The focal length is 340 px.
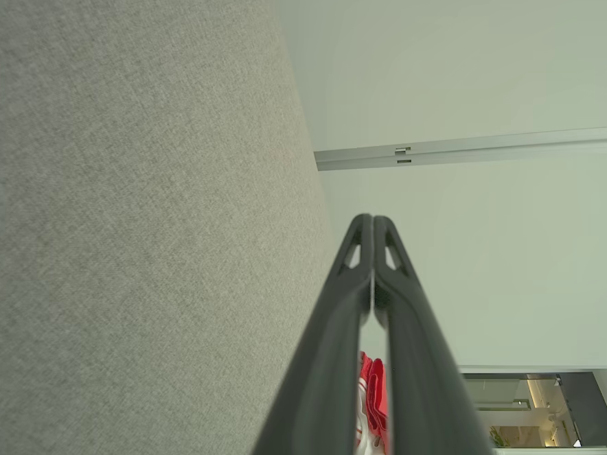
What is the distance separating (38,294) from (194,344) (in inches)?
3.50

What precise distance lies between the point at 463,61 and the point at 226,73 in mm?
554

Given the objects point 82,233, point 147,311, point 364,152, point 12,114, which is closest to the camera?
point 12,114

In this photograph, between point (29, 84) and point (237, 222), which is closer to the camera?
point (29, 84)

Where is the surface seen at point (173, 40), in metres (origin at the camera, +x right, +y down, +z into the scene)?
(-0.068, -0.098, 0.179)

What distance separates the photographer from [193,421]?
205mm

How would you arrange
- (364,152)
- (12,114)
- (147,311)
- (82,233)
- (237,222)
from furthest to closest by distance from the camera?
(364,152) > (237,222) > (147,311) > (82,233) > (12,114)

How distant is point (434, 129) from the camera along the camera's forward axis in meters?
0.685

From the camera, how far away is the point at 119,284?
159 mm

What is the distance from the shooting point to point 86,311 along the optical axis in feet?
0.481

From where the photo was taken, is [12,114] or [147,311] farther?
[147,311]

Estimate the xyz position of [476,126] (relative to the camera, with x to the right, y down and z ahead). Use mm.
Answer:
(371, -217, 657)

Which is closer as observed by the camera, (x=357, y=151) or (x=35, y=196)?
(x=35, y=196)

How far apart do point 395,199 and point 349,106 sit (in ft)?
0.869

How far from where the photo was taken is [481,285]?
939mm

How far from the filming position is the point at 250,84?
25.7cm

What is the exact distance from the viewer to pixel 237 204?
9.31 inches

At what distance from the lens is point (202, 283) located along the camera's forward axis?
8.11 inches

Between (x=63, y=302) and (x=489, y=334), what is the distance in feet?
3.955

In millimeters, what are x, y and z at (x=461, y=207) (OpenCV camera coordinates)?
(399, -49, 793)

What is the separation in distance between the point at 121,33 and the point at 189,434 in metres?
0.208

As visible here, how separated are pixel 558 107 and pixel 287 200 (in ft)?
2.069

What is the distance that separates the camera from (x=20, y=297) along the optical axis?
0.126 metres
